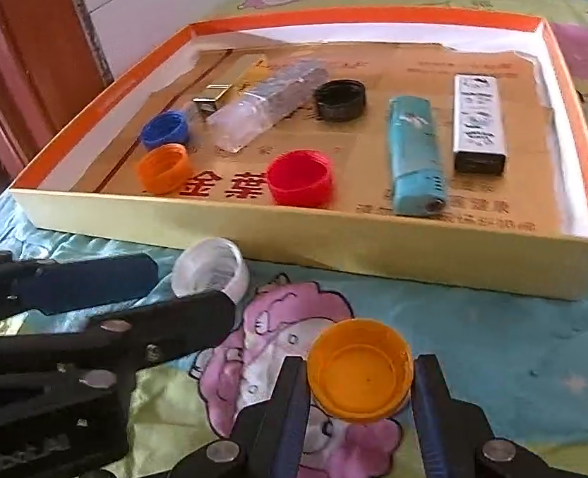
how far away is the spot at pixel (232, 149) from the camera in this shot -> About 23.7 cm.
How far away from the viewer does the spot at pixel (314, 369) sit? -> Looks like 11.8 cm.
camera to the spot at pixel (331, 424) longer than camera to the spot at pixel (576, 219)? -> No.
I'd like the distance from the camera to the spot at pixel (145, 232). -> It's 19.7 cm away.
How far does the spot at pixel (314, 369) sit from the spot at pixel (232, 149)? -> Estimated: 15.2 cm.
What is the depth value of the spot at pixel (183, 320)? -> It's roughly 12.8 cm from the lens.
